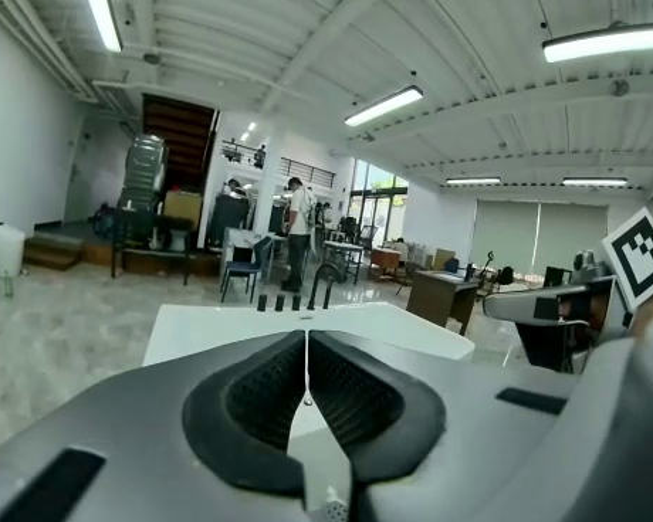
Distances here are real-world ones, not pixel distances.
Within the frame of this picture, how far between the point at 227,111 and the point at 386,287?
168.03 inches

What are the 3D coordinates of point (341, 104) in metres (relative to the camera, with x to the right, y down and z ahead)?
(0.260, -2.229, 2.559)

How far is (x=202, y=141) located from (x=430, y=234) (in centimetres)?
552.5

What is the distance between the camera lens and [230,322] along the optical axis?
903mm

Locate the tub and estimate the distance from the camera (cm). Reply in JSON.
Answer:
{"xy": [280, 304], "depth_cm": 113.1}

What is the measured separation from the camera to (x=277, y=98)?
92.04 inches

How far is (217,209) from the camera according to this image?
303.4cm

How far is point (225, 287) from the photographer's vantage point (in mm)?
2346

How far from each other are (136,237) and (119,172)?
1836mm

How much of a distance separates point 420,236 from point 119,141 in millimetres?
6883

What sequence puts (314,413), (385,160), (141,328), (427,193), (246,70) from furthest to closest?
1. (427,193)
2. (385,160)
3. (246,70)
4. (141,328)
5. (314,413)

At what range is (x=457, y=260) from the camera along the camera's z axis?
4.992 metres

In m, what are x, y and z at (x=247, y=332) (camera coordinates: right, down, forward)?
(-0.326, 0.312, 0.865)

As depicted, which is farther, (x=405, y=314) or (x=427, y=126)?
(x=427, y=126)

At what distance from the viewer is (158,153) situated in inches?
89.64

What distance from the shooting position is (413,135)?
10.315 feet

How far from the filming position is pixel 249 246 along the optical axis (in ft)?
8.977

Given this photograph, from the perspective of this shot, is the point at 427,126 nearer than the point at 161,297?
No
